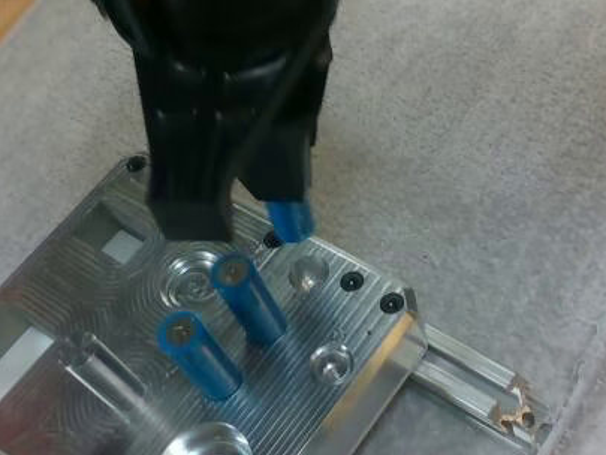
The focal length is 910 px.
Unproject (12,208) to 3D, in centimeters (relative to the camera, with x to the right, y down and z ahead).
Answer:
(-17.3, -1.1, 56.0)

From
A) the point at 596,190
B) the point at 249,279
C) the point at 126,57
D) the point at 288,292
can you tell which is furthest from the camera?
the point at 126,57

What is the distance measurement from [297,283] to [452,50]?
20.6 centimetres

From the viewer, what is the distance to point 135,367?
15.86 inches

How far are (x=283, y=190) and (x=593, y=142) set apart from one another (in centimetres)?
20.8

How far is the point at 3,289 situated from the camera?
0.448 m

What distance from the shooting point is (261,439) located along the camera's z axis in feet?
1.202

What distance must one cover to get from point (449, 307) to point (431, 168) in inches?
3.45

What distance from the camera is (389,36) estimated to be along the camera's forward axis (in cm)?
55.7

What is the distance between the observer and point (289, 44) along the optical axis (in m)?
0.275

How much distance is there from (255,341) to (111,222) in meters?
0.110

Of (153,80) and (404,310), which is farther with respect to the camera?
(404,310)

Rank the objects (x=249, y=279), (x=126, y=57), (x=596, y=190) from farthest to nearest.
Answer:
(x=126, y=57) → (x=596, y=190) → (x=249, y=279)

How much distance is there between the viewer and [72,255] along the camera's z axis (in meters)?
0.449

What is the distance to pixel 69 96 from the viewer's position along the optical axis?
604 millimetres

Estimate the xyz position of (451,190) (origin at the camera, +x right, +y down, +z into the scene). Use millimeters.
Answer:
(78, -20, 481)

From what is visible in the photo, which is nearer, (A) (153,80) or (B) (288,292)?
(A) (153,80)

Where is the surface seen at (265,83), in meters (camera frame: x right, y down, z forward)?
(-0.011, -0.043, 0.274)

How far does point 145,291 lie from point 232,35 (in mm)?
183

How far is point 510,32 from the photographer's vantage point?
53.3 cm

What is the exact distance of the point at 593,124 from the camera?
480mm

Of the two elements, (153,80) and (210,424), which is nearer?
(153,80)

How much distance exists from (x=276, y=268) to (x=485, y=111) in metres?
0.168
